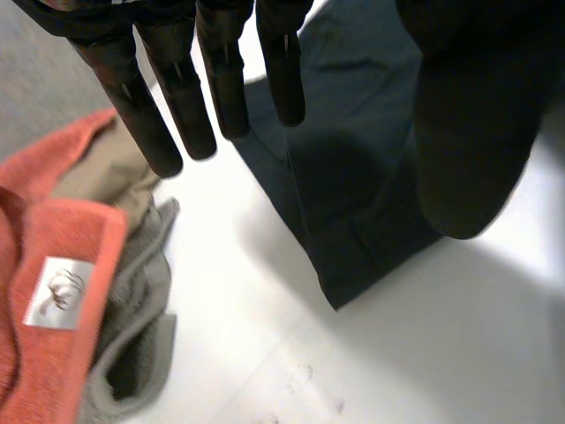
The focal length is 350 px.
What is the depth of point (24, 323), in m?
0.24
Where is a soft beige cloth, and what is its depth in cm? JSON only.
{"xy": [132, 291], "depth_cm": 28.9}
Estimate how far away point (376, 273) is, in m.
0.19
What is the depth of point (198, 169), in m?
0.36
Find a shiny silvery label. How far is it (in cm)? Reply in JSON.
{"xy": [58, 291], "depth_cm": 25.6}
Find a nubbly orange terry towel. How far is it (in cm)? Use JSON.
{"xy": [53, 230], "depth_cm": 28.0}
